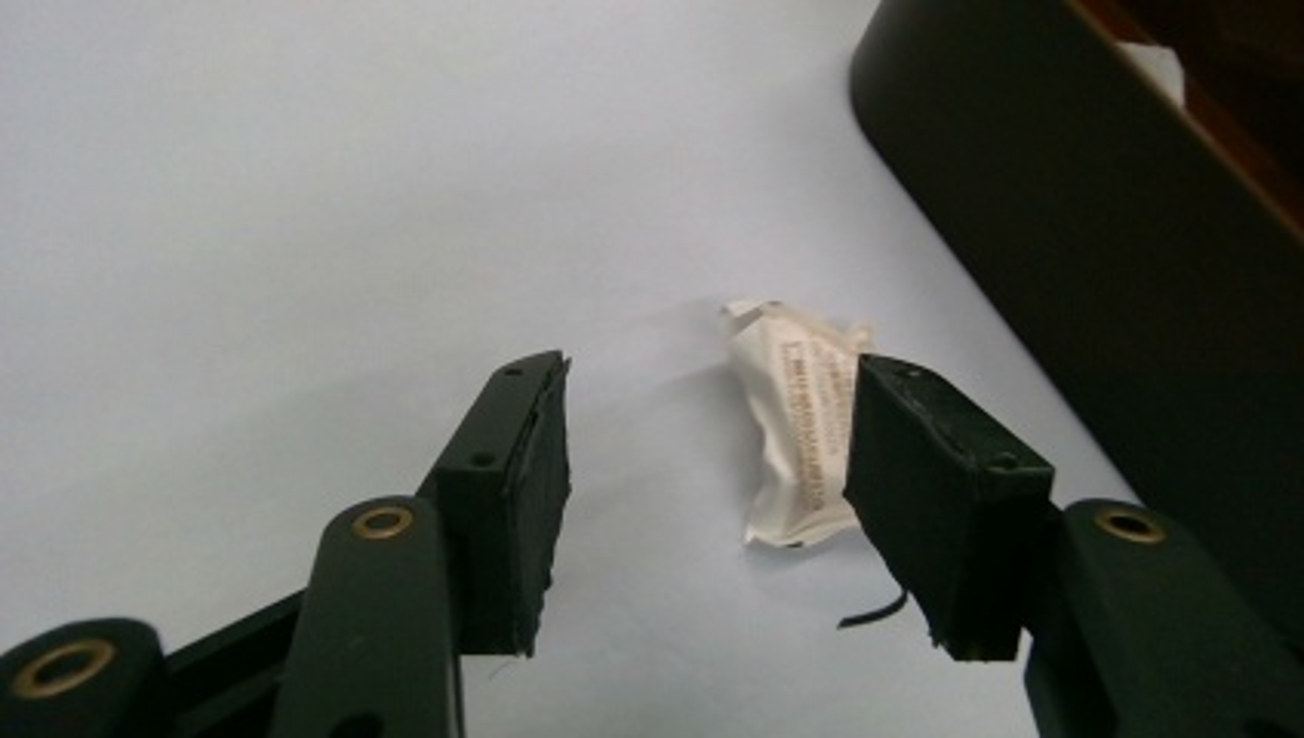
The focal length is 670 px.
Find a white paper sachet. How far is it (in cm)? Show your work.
Location: (795, 355)
Endpoints: (796, 309), (796, 542)
Size in pixels = 542 - 309 = 233 px
Physical size ≈ 4.9 cm
Depth = focal length · physical size / size in pixels = 670 · 4.9 / 233 = 14.1 cm
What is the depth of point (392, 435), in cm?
14.0
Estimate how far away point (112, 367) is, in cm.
13.7
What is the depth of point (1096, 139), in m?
0.13
